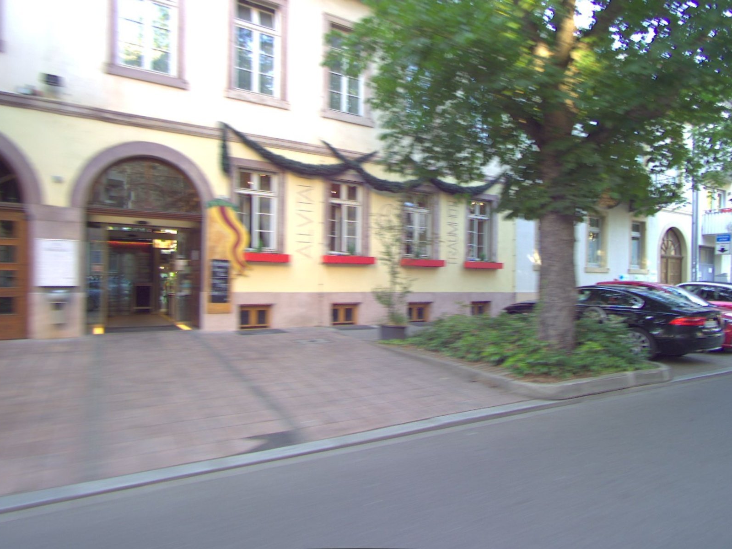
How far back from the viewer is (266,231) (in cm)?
1141

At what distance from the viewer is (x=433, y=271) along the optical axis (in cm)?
1333

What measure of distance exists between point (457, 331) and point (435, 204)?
571 cm

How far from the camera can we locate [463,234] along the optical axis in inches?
548

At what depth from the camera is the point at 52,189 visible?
8575 mm

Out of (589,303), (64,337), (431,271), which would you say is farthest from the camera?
(431,271)

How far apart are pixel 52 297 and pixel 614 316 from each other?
996cm

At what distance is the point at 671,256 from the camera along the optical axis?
2076cm

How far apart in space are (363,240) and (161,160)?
5.15 m

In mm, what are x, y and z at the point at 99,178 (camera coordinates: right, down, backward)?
(-6397, -2210, -10797)

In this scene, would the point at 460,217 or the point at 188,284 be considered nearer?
the point at 188,284

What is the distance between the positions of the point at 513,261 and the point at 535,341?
8.83 metres

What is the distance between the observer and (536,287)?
702 cm

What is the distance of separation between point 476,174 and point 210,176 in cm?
577

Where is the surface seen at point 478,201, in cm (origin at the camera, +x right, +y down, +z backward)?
(373, -233, -1492)

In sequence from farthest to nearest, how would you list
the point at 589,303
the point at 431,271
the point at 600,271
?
the point at 600,271 > the point at 431,271 > the point at 589,303

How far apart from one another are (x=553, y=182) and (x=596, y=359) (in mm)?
2638

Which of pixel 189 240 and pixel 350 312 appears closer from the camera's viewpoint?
pixel 189 240

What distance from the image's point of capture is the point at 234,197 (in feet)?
36.2

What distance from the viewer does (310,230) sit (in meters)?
11.3

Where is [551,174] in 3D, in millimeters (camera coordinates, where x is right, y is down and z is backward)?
(2766, -1446, -6767)

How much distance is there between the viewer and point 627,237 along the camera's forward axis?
60.8ft

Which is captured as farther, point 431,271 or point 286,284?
point 431,271
